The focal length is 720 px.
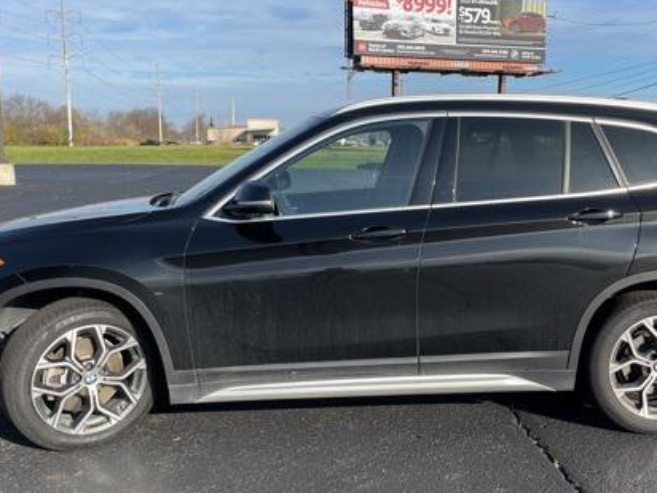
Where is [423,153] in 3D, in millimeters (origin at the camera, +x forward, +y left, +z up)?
(3769, -500, 487)

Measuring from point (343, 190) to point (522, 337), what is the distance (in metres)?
1.23

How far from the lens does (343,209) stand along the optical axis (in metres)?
3.70

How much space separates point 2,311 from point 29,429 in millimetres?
598

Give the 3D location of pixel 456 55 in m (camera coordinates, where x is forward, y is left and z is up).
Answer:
(49.51, -8.90, 13.25)

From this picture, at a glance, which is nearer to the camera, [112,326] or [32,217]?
[112,326]

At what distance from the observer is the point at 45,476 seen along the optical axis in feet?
11.5

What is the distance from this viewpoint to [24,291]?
11.8 feet

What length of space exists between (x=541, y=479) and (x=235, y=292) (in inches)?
67.7

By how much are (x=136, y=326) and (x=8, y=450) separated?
0.90 meters

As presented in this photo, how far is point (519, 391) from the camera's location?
162 inches

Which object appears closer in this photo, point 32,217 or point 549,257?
point 549,257

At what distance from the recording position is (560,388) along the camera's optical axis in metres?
3.76

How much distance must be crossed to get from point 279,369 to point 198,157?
4363 cm

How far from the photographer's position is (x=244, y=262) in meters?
3.59

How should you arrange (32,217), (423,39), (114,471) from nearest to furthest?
(114,471) < (32,217) < (423,39)

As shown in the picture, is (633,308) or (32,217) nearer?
(633,308)

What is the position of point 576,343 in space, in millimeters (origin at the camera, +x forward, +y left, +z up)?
(3710, -1303, -511)

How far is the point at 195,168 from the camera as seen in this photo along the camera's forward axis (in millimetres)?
32816

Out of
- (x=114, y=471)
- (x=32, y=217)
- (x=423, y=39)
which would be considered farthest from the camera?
(x=423, y=39)

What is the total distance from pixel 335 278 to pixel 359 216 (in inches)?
13.3

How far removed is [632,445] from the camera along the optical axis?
3667 mm

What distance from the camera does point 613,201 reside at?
3.67 metres
